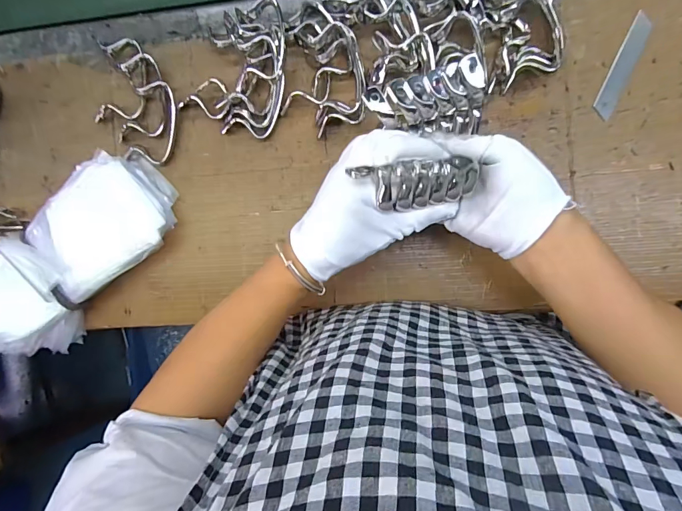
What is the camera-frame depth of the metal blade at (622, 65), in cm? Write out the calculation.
Opposite edges: (646, 15), (599, 116)
True size across the line of sight: about 10.9 cm
Size in pixels = sqrt((646 - 599)^2 + (116 - 15)^2) = 111 px
Focal length: about 390 px
Depth = focal length * true size / size in pixels = 390 * 10.9 / 111 = 38.3 cm
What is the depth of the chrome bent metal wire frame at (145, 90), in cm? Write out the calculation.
Opposite edges: (136, 41), (129, 152)
True size across the line of sight: about 12.2 cm
Size in pixels = sqrt((136 - 129)^2 + (152 - 41)^2) = 111 px
Depth = focal length * true size / size in pixels = 390 * 12.2 / 111 = 42.9 cm
